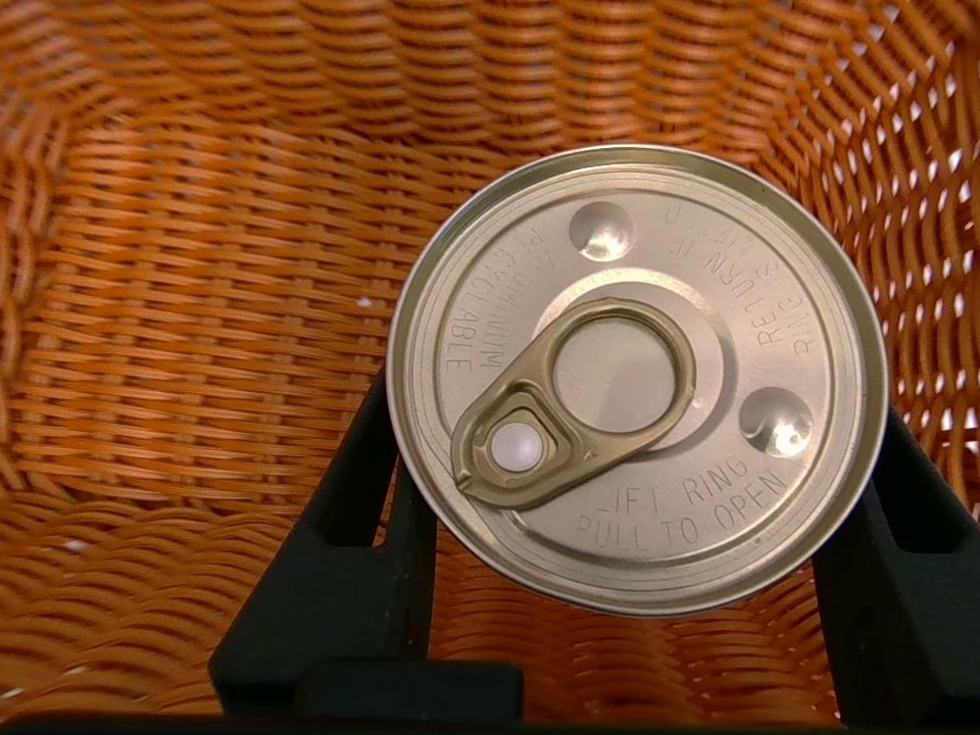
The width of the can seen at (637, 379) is 7.2 centimeters.
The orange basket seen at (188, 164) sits 20.8 centimeters from the camera.
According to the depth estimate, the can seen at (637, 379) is 9.5 centimeters from the camera.
